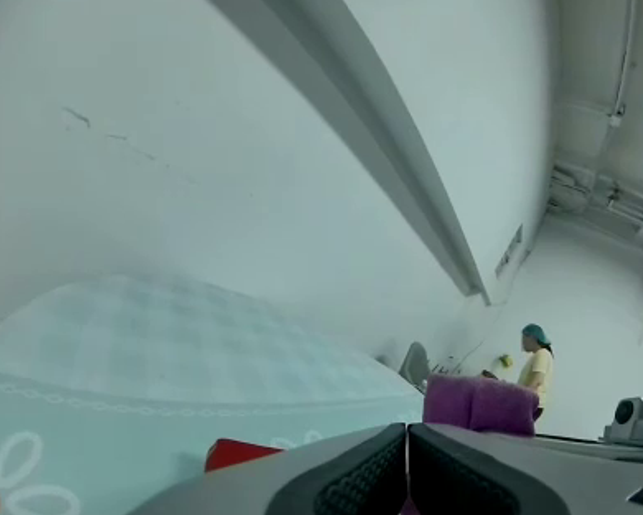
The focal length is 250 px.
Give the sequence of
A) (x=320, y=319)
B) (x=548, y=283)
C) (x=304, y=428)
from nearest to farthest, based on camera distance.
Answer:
(x=304, y=428)
(x=320, y=319)
(x=548, y=283)

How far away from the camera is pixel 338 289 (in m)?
1.033

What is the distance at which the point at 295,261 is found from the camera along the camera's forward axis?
0.860 metres

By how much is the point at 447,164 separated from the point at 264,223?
682mm

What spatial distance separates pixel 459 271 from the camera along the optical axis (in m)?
1.726

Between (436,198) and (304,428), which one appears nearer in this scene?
(304,428)

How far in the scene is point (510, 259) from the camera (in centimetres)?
203.5

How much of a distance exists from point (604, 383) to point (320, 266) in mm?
3045

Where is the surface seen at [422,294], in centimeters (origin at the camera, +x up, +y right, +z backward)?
(-23.3, 65.1, -151.7)

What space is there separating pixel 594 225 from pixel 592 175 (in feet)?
2.819

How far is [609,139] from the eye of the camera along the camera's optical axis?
107.6 cm

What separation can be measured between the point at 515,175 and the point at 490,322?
182.2cm

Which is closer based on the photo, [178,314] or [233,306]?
[178,314]

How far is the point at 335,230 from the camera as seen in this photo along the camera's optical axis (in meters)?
0.903

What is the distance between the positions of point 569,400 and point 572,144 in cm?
261.8

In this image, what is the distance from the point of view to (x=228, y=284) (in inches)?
29.46

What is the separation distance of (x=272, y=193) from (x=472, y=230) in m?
1.067

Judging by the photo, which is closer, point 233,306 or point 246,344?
point 246,344

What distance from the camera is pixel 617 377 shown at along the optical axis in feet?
3.806

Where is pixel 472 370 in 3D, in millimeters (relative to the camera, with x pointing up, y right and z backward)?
(-1269, 1655, -2257)

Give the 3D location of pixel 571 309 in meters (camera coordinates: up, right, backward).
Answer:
(-0.471, 2.659, -1.775)

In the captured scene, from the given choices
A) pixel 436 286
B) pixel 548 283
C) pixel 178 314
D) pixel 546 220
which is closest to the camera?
pixel 178 314

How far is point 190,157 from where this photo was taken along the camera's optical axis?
57.0 centimetres
